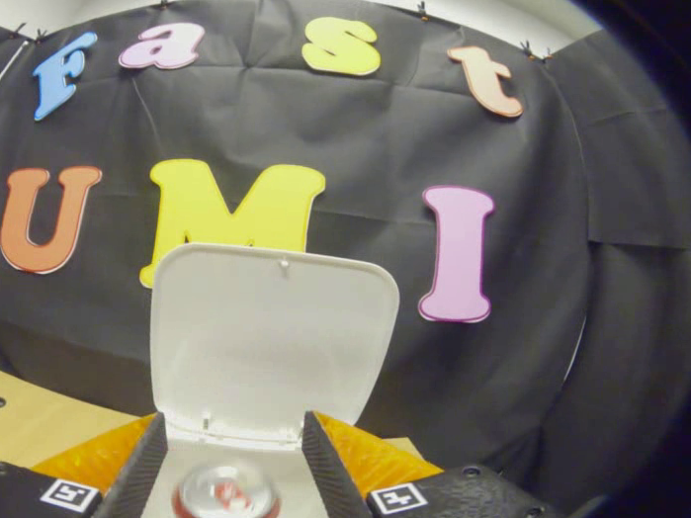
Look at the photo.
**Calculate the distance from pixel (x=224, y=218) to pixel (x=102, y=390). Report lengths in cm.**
53.4 centimeters or so.

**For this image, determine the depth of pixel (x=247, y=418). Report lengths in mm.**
Roughly 244 millimeters from the viewpoint.

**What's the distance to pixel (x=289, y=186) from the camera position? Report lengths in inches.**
23.2 inches from the camera.

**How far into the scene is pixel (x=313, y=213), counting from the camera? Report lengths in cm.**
It's about 59.8 centimeters away.

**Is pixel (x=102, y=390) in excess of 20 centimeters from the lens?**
Yes.

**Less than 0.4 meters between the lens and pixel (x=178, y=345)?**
Yes.

